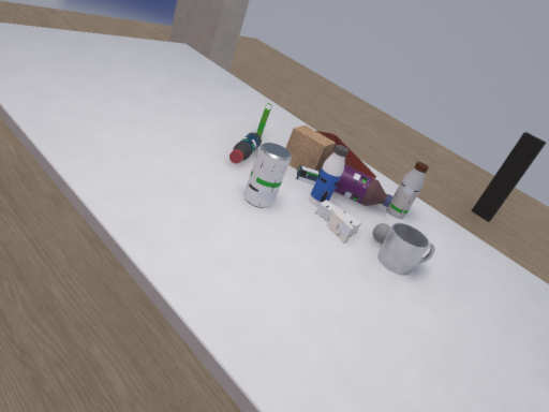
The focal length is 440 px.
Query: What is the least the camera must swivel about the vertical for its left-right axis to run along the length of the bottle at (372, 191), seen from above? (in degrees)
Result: About 19°.
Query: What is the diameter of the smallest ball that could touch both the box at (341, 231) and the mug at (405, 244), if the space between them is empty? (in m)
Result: About 0.065 m.
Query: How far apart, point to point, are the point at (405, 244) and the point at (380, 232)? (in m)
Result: About 0.099 m.
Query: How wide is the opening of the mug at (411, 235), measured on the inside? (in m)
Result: About 0.074 m.
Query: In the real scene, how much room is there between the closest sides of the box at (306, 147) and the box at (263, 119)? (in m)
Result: About 0.084 m.
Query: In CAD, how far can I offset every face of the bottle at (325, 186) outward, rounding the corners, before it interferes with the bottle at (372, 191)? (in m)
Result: About 0.045 m.
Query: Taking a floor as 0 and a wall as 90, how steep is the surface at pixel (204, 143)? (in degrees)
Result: About 0°.
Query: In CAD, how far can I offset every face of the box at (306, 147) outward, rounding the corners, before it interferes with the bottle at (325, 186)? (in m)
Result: About 0.087 m.
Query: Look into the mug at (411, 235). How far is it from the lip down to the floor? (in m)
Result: About 0.065 m.
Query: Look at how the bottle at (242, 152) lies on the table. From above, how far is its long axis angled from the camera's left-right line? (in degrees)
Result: About 74°.
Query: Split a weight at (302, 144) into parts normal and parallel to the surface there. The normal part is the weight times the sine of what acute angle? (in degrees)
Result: About 0°.
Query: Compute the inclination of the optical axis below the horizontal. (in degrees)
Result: About 29°.
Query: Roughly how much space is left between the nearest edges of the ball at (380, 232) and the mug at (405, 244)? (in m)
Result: About 0.011 m.
